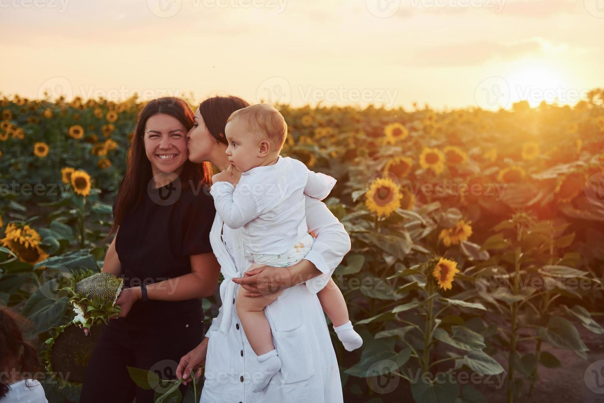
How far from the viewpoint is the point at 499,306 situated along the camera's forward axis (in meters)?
3.17

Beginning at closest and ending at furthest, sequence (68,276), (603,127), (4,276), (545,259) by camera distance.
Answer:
(68,276) < (4,276) < (545,259) < (603,127)

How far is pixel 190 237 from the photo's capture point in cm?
212

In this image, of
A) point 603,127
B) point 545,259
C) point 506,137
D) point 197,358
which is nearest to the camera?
point 197,358

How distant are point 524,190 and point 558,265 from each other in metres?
1.24

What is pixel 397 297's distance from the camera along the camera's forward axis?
3.05 m

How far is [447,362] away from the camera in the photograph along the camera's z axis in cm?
360

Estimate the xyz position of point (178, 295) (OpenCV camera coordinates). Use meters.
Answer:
(-0.50, 0.38, 2.09)

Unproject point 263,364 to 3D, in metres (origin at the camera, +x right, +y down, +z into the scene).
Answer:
(-0.13, 0.53, 1.67)

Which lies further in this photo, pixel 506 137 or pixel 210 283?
pixel 506 137

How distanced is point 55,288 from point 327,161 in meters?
4.80

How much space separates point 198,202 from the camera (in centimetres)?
215

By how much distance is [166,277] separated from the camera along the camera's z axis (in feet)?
7.22

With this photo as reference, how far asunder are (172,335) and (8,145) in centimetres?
717

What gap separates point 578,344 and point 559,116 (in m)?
7.39

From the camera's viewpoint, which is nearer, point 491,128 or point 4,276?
point 4,276

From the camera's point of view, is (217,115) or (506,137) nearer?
(217,115)

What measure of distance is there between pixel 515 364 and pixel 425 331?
1.87 ft

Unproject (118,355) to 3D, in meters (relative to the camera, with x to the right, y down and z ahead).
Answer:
(-0.79, 0.66, 2.21)

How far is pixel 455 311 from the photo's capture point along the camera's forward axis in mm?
3510

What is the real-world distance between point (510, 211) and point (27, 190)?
6073 mm

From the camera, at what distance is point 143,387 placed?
5.89 feet

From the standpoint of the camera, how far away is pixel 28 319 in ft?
8.20
